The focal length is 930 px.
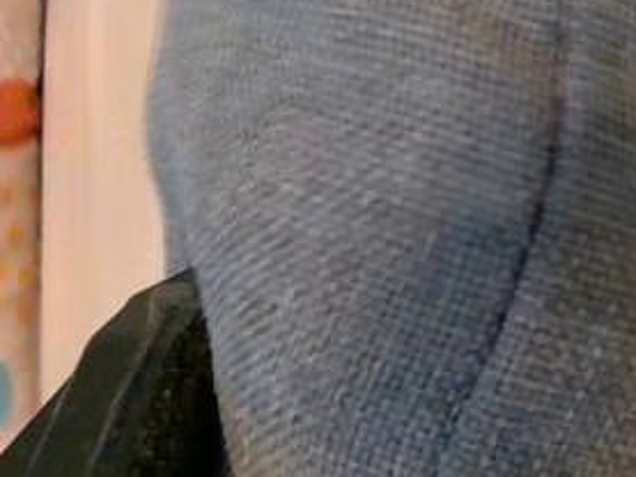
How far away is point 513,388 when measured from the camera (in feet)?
0.228

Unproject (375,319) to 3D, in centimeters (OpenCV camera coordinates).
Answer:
(0.5, 0.6, 7.3)

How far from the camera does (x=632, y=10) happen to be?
70 mm

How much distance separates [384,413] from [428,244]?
1.3cm

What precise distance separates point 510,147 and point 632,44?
0.013 m

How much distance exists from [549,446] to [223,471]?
2.8cm

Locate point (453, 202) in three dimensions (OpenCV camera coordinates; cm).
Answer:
(1.0, -0.3, 7.0)

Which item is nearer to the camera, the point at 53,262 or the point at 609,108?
the point at 609,108

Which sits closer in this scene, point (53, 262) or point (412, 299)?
point (412, 299)

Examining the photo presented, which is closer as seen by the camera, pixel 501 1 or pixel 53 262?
pixel 501 1

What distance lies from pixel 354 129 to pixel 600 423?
0.030m

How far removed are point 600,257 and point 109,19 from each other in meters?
0.554

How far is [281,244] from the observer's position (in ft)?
0.254

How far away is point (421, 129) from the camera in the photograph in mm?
72

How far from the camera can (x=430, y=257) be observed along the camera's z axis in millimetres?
71

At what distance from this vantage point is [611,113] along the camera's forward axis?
69 mm

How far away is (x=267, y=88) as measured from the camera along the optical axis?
82 millimetres

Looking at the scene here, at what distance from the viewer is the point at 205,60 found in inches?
3.58

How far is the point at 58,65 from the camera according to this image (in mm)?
656

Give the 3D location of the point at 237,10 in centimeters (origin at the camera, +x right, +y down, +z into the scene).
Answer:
(-0.7, -2.1, 8.8)
